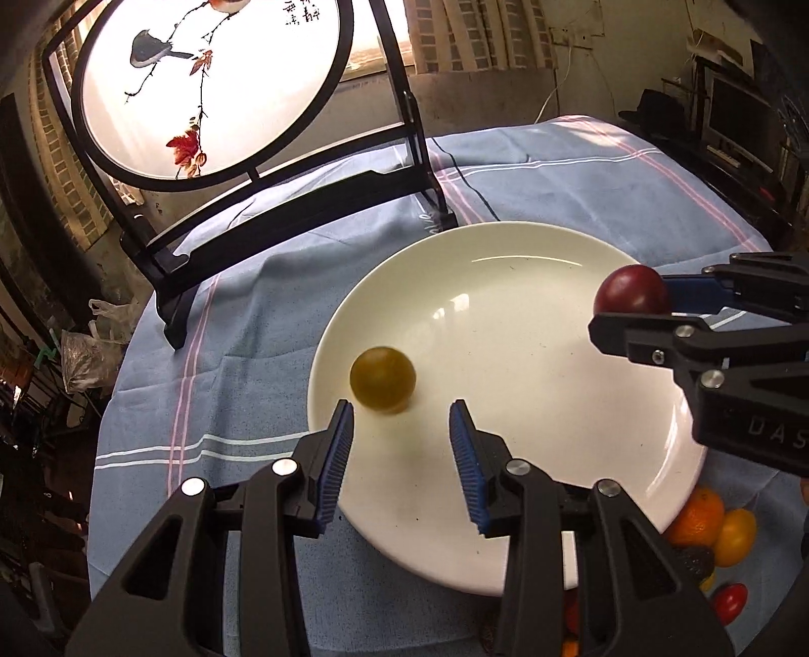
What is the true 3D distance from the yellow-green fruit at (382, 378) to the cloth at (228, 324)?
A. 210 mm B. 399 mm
A. 210 mm
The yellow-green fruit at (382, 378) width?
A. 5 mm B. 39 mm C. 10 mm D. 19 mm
B. 39 mm
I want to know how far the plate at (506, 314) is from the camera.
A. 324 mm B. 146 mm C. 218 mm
C. 218 mm
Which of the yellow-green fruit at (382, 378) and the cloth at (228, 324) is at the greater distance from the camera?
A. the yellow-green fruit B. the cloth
B. the cloth
